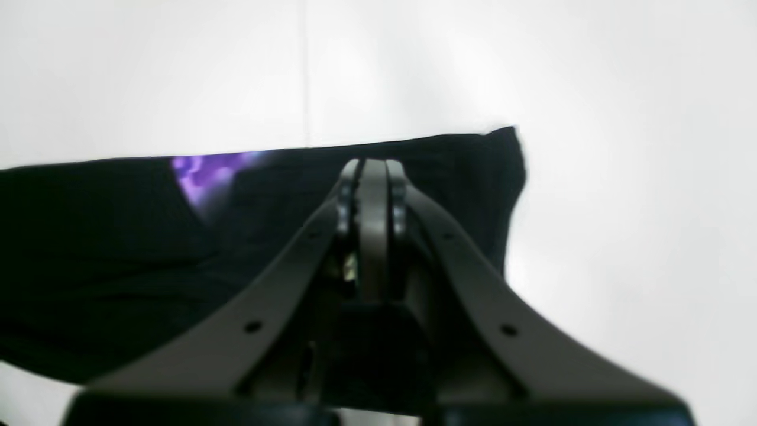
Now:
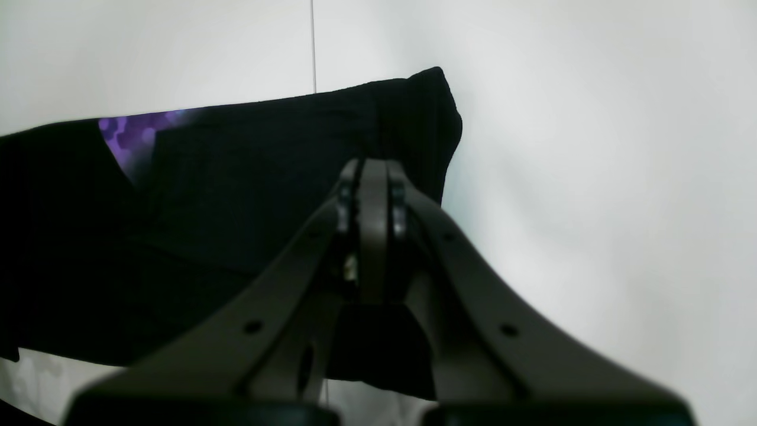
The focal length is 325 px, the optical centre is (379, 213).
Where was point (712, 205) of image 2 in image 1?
[664, 241]
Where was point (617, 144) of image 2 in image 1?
[579, 186]
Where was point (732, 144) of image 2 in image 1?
[679, 187]
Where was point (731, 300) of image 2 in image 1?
[685, 327]
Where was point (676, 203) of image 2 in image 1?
[632, 240]
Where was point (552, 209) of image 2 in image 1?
[524, 244]
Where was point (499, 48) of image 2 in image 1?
[474, 100]
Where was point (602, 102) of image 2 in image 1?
[565, 149]
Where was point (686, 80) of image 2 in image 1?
[637, 131]
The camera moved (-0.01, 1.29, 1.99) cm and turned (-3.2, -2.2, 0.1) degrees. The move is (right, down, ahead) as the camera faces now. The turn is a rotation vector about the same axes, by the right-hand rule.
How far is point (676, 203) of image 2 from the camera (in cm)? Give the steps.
Same point in image 1: (632, 240)
Lens distortion: small
Corrected for the turn = (632, 240) rotated by (3.2, 2.2, -0.1) degrees = (652, 222)
Parallax in x = 652 − 676 = -24 px
Pixels from centre = 652 − 379 = 273 px
Depth = (focal length × move right − pixels from centre × move ahead) ÷ parallax = (325 × (-0.01) − 273 × 1.99) ÷ (-24) = (-3.25 − 543.27) ÷ (-24) = -546.52 ÷ (-24) = 22.8 cm
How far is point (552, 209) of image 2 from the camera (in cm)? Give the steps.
Same point in image 1: (524, 244)
Lens distortion: small
Corrected for the turn = (524, 244) rotated by (3.2, 2.2, -0.1) degrees = (539, 226)
Parallax in y = 226 − 209 = 17 px
Pixels from centre = 226 − 213 = 13 px
Depth = (focal length × move down − pixels from centre × move ahead) ÷ parallax = (325 × 1.29 − 13 × 1.99) ÷ 17 = (419.25 − 25.87) ÷ 17 = 393.38 ÷ 17 = 23.1 cm
